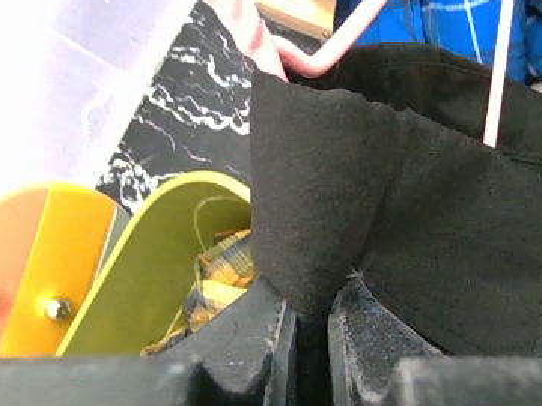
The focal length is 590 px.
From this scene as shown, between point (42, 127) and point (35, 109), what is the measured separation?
2.5cm

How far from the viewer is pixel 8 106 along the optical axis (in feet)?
2.208

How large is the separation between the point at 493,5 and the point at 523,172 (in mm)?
380

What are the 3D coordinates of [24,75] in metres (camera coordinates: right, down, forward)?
(-0.271, -0.141, 0.672)

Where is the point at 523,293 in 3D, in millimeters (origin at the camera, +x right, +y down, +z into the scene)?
(75, 27, 170)

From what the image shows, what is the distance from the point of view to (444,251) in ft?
0.505

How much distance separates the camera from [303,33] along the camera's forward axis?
2.148 ft

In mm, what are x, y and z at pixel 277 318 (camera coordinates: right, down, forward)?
(1, 19, 99)

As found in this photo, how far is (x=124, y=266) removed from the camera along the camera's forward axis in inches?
19.95

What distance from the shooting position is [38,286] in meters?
0.550

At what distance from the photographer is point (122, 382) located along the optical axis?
3.6 cm

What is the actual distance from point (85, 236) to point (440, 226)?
0.488 meters

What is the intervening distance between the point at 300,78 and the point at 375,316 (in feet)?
0.159

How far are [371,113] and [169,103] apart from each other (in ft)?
2.178

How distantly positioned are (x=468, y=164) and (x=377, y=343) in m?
0.080

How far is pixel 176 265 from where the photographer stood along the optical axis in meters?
0.553

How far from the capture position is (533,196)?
16.9cm

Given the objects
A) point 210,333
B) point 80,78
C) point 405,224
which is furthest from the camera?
point 80,78

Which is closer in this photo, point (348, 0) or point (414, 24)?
point (414, 24)

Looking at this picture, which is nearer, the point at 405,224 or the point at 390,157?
the point at 390,157

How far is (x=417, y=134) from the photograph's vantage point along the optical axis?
130mm

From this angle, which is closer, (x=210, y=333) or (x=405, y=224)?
(x=210, y=333)

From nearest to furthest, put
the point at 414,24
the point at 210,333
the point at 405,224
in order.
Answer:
the point at 210,333 → the point at 405,224 → the point at 414,24
